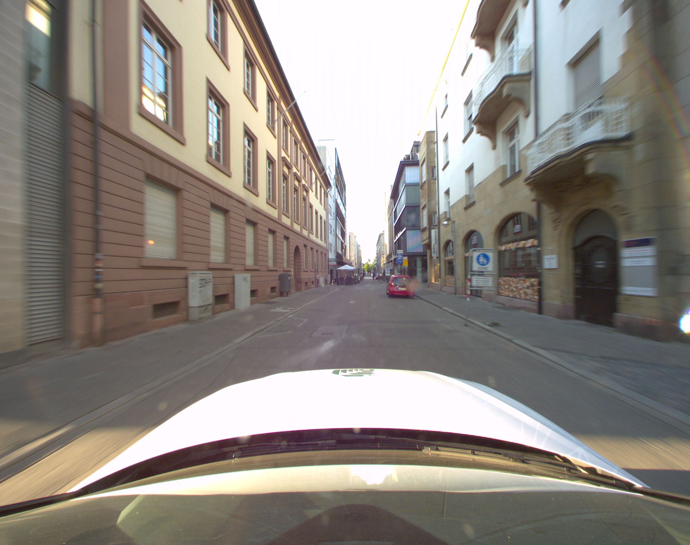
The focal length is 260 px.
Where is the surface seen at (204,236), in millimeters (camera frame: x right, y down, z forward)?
(-5030, -1189, 8920)

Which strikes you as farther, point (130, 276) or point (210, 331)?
point (210, 331)

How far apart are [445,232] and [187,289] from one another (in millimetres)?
16642

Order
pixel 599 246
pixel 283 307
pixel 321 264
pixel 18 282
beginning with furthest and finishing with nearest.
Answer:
pixel 321 264
pixel 283 307
pixel 599 246
pixel 18 282

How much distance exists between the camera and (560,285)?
25.3 feet

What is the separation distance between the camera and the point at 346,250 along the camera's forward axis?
65.0 meters

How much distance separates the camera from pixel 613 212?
234 inches

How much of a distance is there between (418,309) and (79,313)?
10.5 metres

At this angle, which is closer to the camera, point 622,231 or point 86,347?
point 86,347

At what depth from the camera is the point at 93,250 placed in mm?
5314

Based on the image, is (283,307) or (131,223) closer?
(131,223)

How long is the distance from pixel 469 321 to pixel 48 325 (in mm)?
10109

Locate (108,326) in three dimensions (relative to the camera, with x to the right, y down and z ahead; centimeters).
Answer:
(-519, 118, 554)

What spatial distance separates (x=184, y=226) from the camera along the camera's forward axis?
26.1 ft

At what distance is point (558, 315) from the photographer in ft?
25.3

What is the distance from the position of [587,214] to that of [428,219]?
14.4 meters

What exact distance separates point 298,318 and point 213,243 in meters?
4.35

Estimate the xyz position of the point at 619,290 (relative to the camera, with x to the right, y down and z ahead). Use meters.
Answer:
(6.17, 0.43, 5.91)

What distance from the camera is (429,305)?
1279 centimetres

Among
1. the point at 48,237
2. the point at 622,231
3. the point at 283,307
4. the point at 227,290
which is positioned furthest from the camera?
the point at 283,307

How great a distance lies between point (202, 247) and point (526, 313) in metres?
11.4

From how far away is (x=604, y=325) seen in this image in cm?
664

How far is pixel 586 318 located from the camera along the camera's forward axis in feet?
23.4
